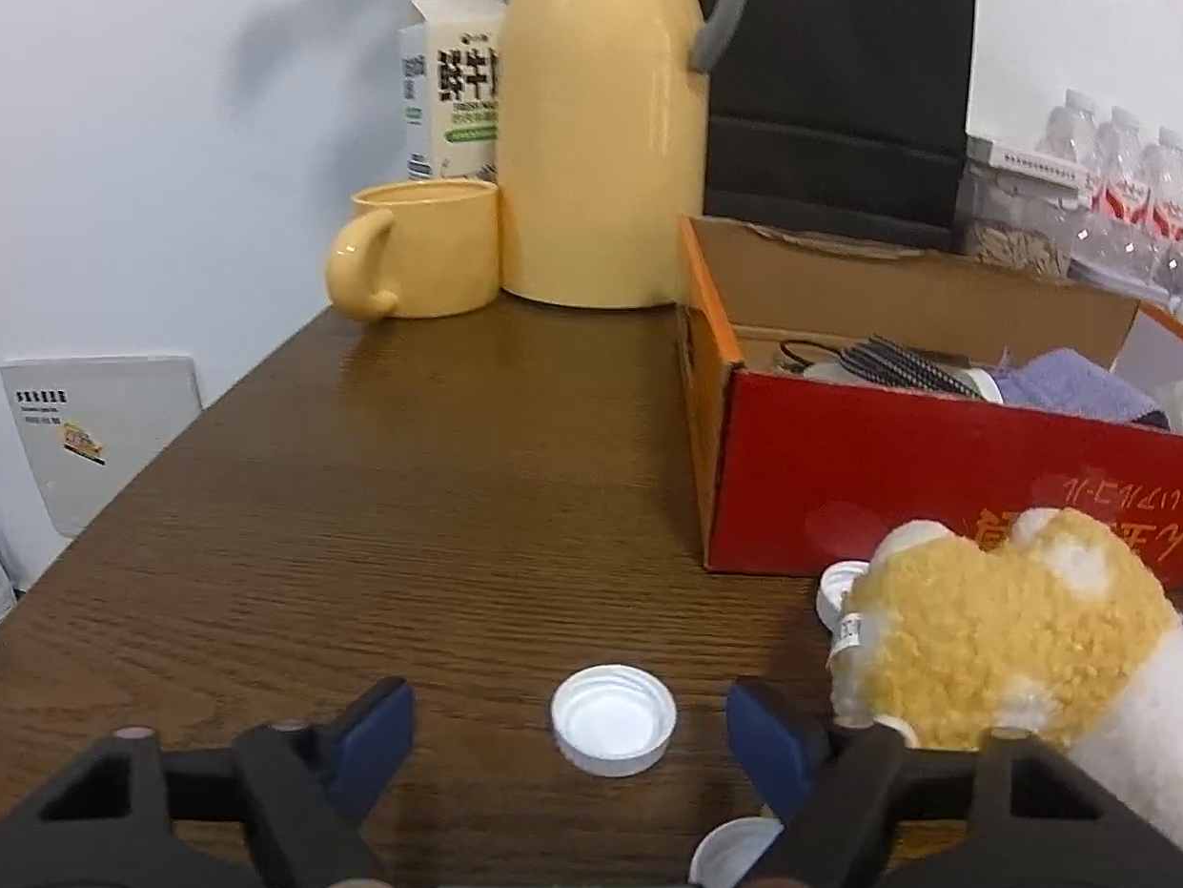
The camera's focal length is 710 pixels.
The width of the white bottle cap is 3.1 centimeters.
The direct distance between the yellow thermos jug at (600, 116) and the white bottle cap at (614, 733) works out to 35.5 centimeters.
